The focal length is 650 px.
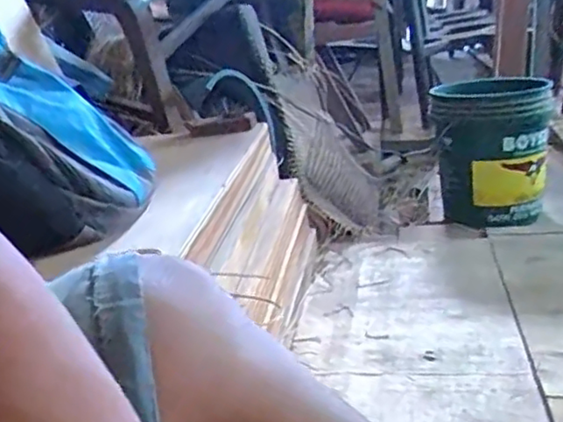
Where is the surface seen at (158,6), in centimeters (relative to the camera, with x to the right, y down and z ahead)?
(-35.5, -58.9, 187.1)

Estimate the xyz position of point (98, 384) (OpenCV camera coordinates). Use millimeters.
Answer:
(-61, 58, 217)

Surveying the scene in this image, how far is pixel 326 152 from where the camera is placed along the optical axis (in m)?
1.711

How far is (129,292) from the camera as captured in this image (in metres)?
0.343

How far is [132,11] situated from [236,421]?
1.099 m

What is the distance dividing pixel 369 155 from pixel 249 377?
5.916 feet

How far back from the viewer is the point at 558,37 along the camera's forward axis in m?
2.535

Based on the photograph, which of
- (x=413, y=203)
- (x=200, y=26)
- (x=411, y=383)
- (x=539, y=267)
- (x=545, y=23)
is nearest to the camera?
(x=411, y=383)

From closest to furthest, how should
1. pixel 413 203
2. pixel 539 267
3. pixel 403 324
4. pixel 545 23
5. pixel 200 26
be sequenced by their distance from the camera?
pixel 403 324 → pixel 539 267 → pixel 200 26 → pixel 413 203 → pixel 545 23

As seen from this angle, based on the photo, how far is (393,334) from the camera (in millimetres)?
1125

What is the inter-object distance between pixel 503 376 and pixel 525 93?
78.5cm

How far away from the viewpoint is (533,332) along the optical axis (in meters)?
1.100

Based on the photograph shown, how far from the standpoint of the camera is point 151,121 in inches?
56.76

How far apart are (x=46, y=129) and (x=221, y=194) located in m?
0.268

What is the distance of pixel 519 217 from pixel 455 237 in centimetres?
18.3

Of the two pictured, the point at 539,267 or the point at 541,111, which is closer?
the point at 539,267

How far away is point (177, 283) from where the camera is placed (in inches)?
14.38

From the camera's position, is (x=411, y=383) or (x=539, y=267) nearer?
(x=411, y=383)

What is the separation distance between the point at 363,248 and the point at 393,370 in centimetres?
47.4

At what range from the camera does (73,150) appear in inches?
34.84

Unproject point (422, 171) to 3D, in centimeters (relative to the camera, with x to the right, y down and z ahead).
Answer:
(45.2, -12.8, 205.7)

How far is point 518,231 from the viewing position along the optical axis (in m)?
1.523

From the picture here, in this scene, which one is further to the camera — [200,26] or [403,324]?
[200,26]
